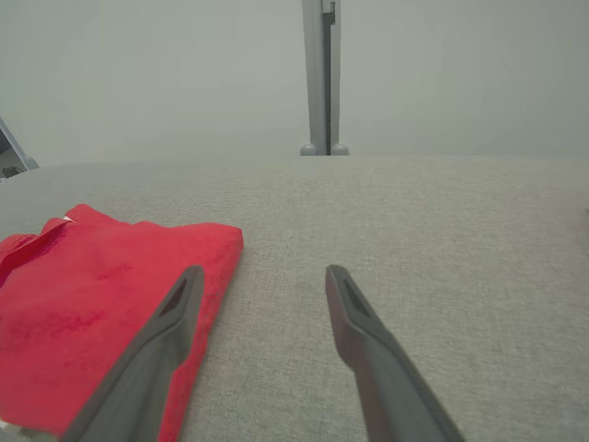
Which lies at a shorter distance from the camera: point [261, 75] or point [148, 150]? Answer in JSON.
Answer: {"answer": "point [261, 75]"}
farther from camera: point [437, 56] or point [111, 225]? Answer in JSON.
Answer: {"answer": "point [437, 56]"}
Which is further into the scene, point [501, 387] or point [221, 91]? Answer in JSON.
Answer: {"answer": "point [221, 91]"}
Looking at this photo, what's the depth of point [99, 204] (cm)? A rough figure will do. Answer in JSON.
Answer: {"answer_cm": 35}
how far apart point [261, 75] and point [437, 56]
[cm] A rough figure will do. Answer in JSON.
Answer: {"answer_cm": 34}
